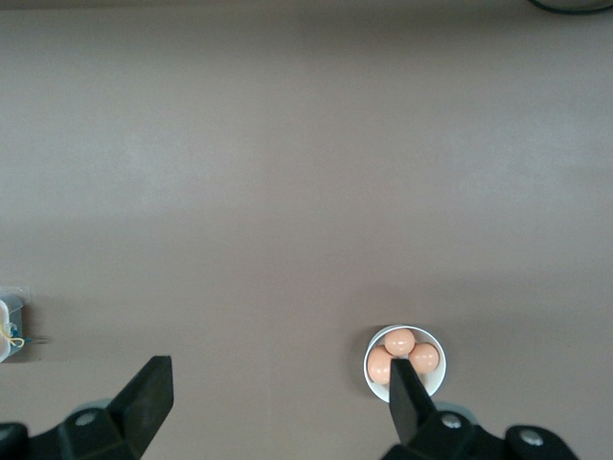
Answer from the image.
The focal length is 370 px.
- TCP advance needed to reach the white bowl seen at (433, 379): 14 inches
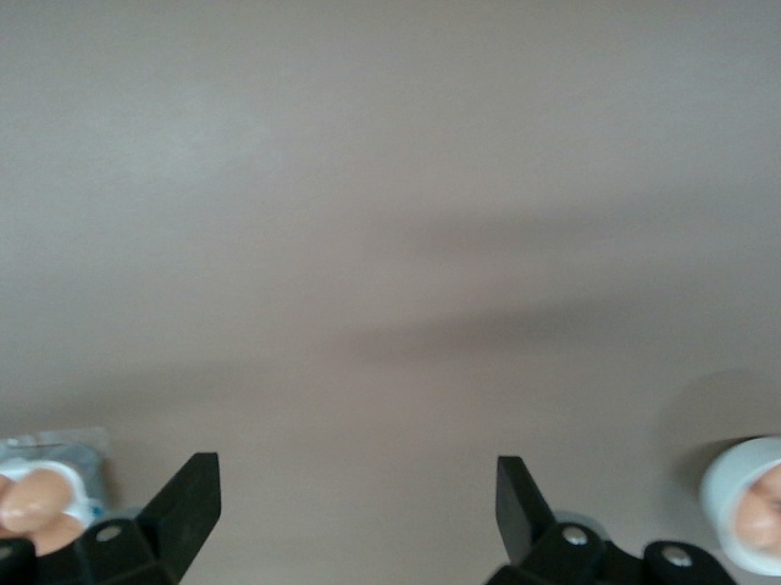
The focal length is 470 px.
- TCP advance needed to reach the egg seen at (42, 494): 8 inches
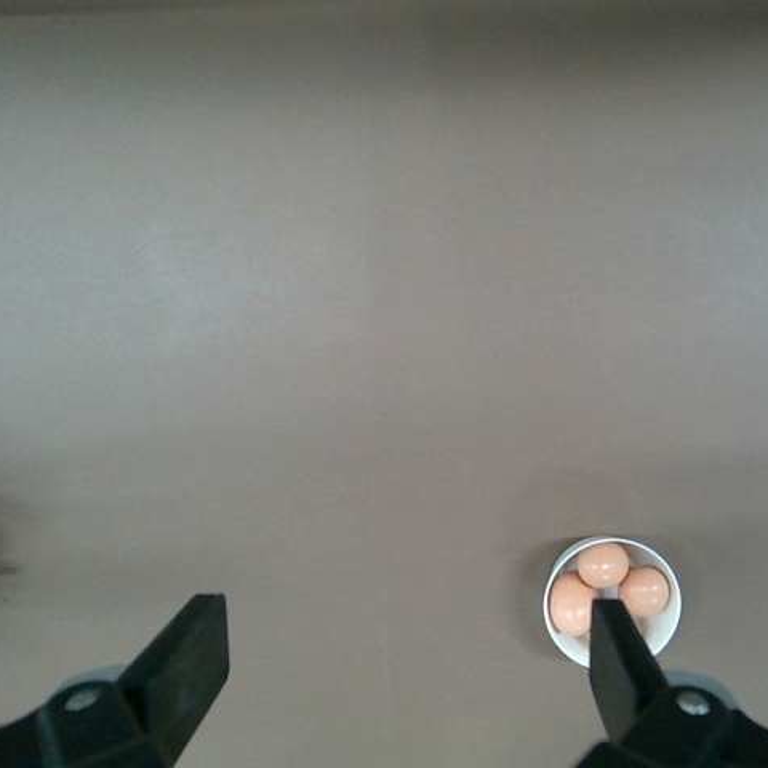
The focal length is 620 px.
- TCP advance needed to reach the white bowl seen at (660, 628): 14 inches
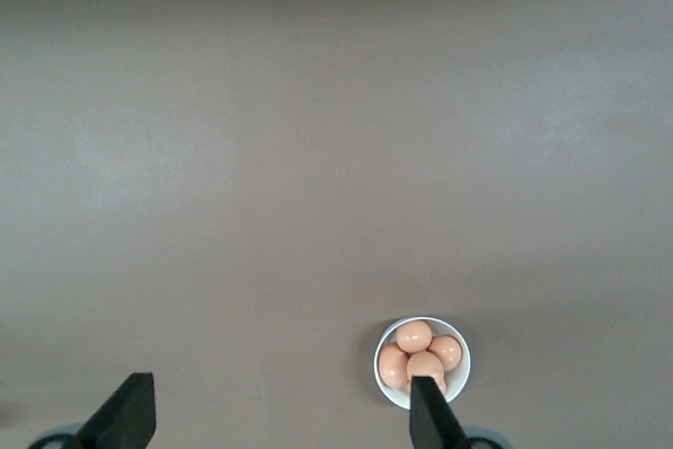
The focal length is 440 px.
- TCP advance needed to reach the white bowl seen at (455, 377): 14 inches
